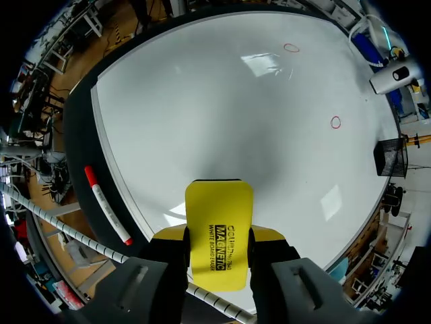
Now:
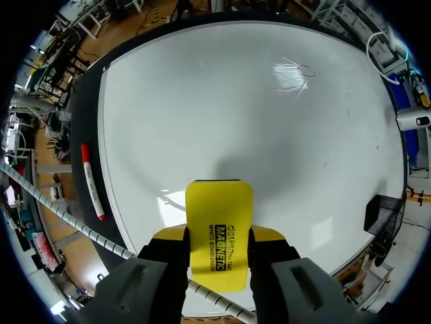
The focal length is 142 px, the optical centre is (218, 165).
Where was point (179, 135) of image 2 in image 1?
[201, 123]
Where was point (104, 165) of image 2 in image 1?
[118, 181]
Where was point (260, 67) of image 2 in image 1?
[252, 51]
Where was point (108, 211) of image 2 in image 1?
[135, 233]
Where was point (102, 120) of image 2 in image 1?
[103, 134]
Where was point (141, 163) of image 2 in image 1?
[165, 163]
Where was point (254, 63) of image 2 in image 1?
[247, 48]
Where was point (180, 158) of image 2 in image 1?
[209, 145]
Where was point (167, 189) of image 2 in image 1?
hidden
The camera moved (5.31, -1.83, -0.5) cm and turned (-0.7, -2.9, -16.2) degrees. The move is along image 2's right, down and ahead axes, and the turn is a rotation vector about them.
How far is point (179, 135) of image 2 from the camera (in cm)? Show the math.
In image 1: (201, 123)
Lens distortion: small
With the camera's turn undone = (201, 123) rotated by (0.7, 2.9, 16.2) degrees = (221, 119)
Parallax in x = 221 - 179 = 42 px
Pixels from centre = 221 - 218 = 3 px
Depth = (focal length * move right - pixels from centre * move ahead) / parallax = (142 * 5.31 - 3 * (-0.5)) / 42 = (754.02 - (-1.5)) / 42 = 755.52 / 42 = 18.0 cm
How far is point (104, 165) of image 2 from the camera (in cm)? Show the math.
In image 1: (118, 181)
Lens distortion: too large to triangulate
Depth by eye ~ 17.8 cm
